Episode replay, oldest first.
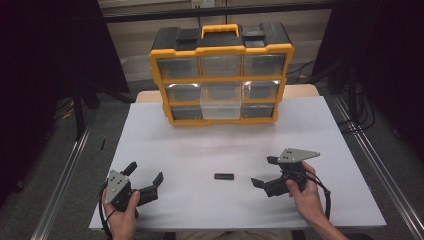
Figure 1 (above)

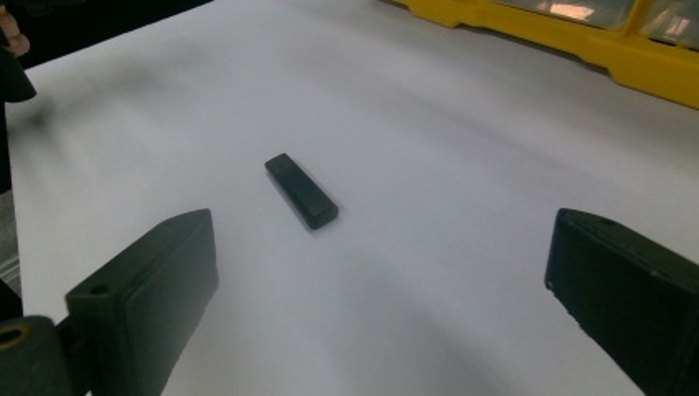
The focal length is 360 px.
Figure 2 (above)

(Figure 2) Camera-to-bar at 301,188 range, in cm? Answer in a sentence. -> Relative to the camera, the bar at 301,188 sits at a depth of 20.4 cm.
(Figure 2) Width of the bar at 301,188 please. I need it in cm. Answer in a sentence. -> Width-wise, the bar at 301,188 comes in at 1.8 cm.
